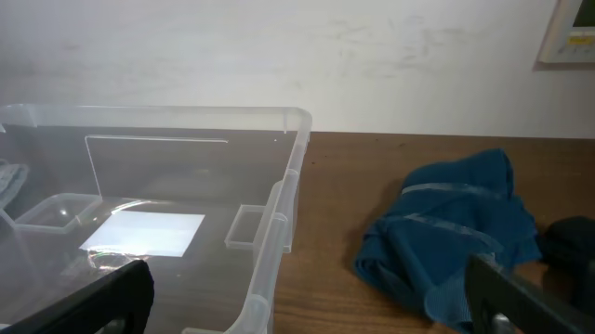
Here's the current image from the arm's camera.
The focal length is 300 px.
> Measured only along the gripper's pointing direction, how far away from the fingertips is the blue garment at column 457, row 216? Report lengths in centimeters.
17.5 cm
> Does aligning the hand with the blue garment at column 457, row 216 involve moving right?
yes
